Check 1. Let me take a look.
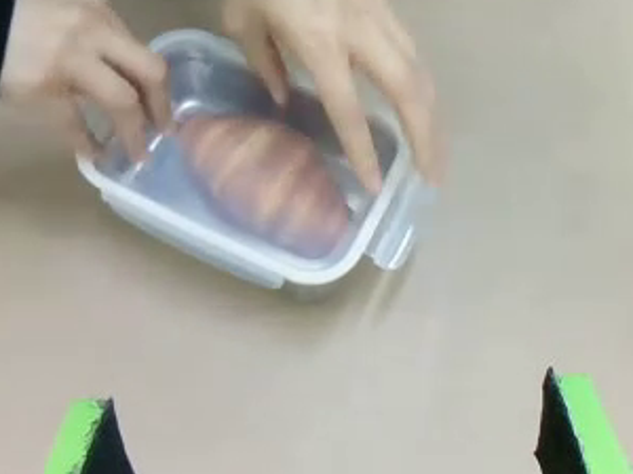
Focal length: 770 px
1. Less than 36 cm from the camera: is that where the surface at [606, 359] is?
No.
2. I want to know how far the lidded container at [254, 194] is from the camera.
Roughly 46.2 cm.
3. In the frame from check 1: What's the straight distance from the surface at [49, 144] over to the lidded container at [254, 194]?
Roughly 17.1 cm.
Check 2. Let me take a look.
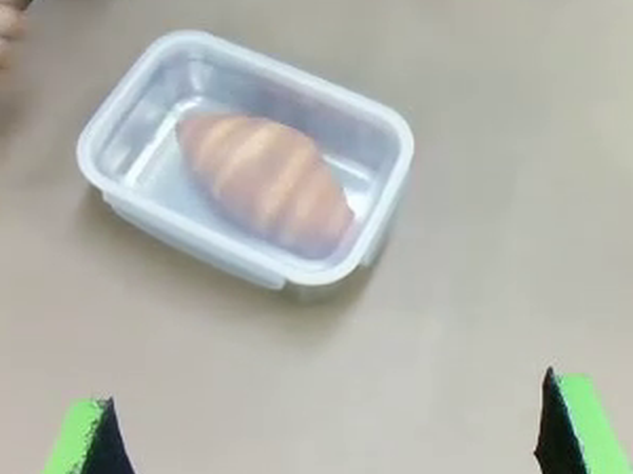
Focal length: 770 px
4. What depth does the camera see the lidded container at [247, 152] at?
Roughly 47.8 cm.
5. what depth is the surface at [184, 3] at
Roughly 58.9 cm.
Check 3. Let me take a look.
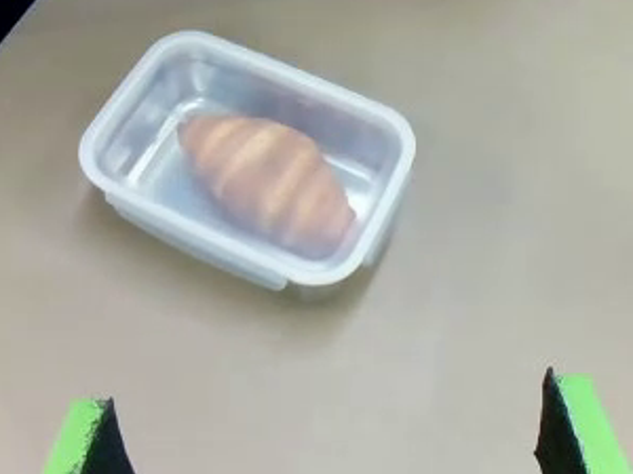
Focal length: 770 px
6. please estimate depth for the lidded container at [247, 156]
Roughly 47.6 cm.
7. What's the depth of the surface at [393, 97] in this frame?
Roughly 55.8 cm.
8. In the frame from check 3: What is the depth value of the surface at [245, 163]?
Roughly 47.5 cm.
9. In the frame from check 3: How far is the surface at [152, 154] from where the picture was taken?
Roughly 52.9 cm.
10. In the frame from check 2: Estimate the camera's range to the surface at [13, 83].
Roughly 54.8 cm.
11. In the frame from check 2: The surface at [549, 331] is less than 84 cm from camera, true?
Yes.
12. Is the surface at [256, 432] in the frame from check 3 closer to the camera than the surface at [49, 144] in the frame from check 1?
Yes.
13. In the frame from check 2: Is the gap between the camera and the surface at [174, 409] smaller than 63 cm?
Yes.
